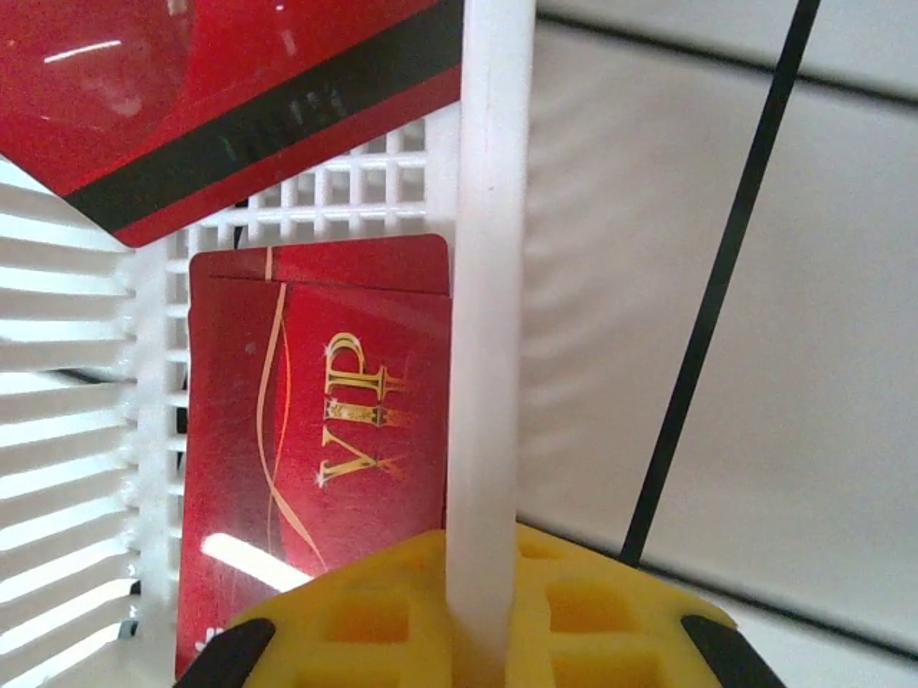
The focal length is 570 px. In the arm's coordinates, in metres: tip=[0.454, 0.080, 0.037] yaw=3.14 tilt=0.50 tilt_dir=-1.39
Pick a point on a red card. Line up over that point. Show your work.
Red card: pixel (317, 416)
Going straight down, the gripper lands at: (482, 517)
Error right in the image ≈ -0.035 m
Error up in the image ≈ 0.022 m
Image right, in the arm's axes = (cos(yaw), sin(yaw)) = (cos(3.14), sin(3.14)) = (-1.000, 0.002)
Image up, in the arm's axes = (-sin(yaw), cos(yaw)) = (-0.002, -1.000)
Move = error right × image right + error up × image up = -0.035 × (-1.000, 0.002) + 0.022 × (-0.002, -1.000) = (0.035, -0.022) m
New position = tip + move = (0.454, 0.080) + (0.035, -0.022) = (0.489, 0.058) m
Distance to move = √(0.035² + (-0.022)²) = 0.041 m
Lined up to begin with (within 0.02 m)? 0.041 ≥ 0.02, so no
